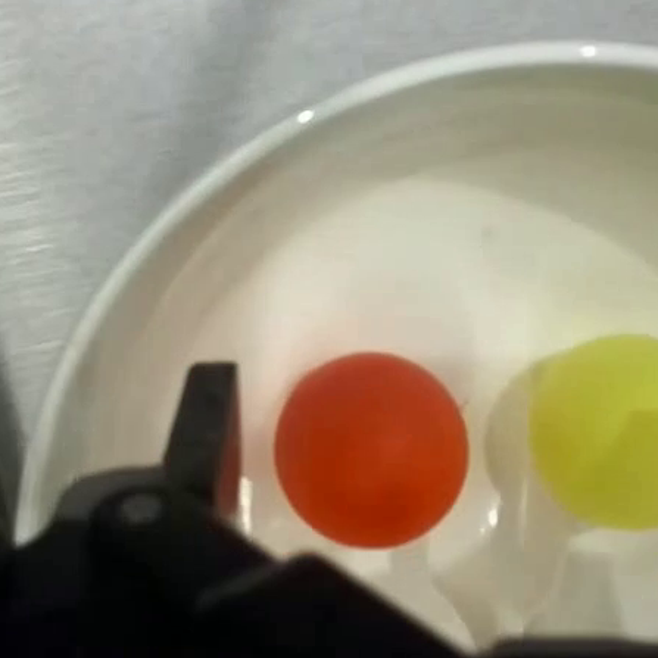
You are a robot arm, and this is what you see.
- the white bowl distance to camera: 16 cm
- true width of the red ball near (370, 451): 4 cm
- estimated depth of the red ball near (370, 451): 21 cm
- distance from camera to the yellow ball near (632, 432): 21 cm
